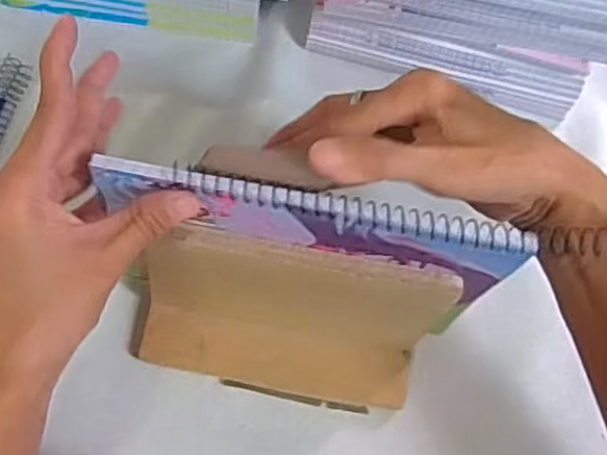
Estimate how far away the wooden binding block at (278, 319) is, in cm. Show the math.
Opposite edges: (142, 257), (454, 315)
Actual size ≈ 17.3 cm
Apparent size = √((454 - 142)² + (315 - 257)²) = 317 px
Focal length ≈ 700 px
Distance = focal length · actual size / apparent size = 700 · 17.3 / 317 = 38.2 cm
